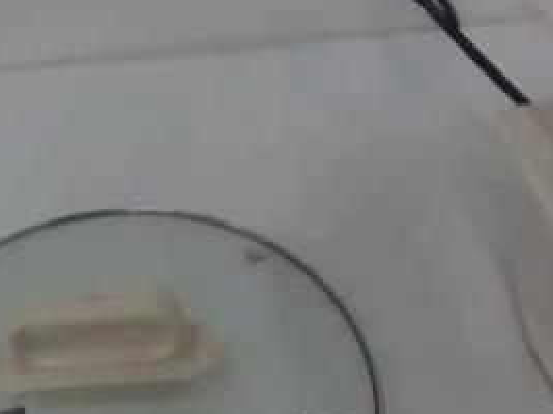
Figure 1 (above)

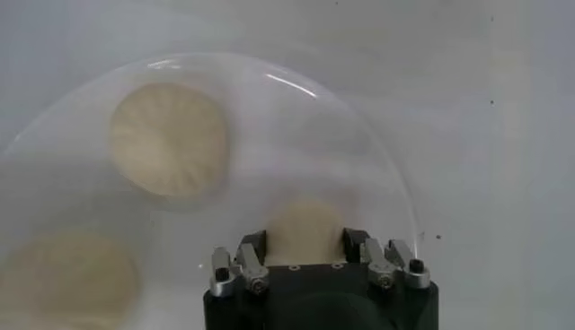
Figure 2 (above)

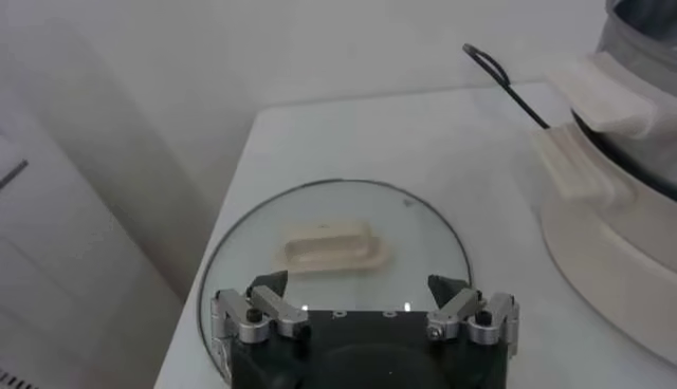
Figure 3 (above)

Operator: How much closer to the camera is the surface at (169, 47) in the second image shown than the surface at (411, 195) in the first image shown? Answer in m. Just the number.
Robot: 0.230
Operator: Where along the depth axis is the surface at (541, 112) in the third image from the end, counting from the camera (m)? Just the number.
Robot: 0.309
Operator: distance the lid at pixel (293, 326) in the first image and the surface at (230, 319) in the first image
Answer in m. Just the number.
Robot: 0.034
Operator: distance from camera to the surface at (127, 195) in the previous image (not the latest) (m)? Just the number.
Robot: 0.217
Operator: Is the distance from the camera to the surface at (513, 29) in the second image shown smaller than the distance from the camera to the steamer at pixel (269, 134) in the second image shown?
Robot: No.
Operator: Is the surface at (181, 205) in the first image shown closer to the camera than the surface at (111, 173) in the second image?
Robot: No.
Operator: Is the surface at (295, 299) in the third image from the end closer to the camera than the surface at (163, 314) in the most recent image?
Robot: Yes.
